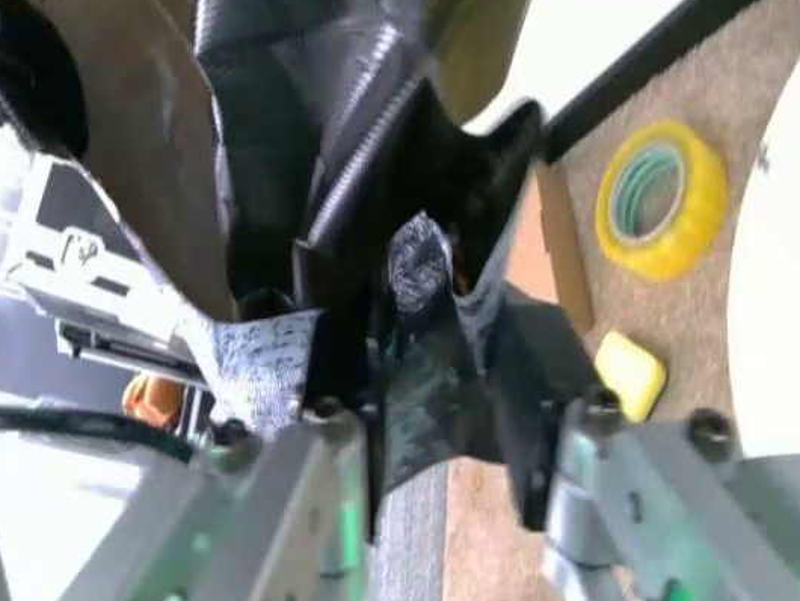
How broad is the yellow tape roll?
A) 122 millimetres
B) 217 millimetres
A
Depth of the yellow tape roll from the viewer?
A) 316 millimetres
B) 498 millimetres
B
